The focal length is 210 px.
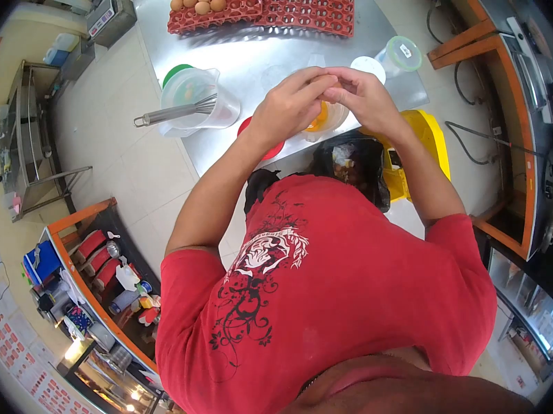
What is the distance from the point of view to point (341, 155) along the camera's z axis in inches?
45.22

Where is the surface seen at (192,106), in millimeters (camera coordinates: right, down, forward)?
(-183, -219, 404)

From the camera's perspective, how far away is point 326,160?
2.989 ft

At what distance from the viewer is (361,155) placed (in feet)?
3.457

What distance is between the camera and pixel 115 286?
1.448m

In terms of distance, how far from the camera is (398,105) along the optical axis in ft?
1.791

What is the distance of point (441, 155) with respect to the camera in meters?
0.504

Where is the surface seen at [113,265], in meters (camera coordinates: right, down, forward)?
(-1.474, 0.534, 1.456)

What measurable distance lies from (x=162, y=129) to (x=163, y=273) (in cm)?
29.2

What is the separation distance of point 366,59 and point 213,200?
463mm

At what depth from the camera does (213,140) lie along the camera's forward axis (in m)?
0.588

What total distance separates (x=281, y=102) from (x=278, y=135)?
5.4 cm

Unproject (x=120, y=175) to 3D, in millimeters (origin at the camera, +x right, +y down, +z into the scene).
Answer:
(-1389, -283, 1522)

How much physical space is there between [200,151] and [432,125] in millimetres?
723

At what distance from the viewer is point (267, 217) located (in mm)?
377

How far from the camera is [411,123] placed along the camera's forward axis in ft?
2.363

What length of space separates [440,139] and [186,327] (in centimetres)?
76.5
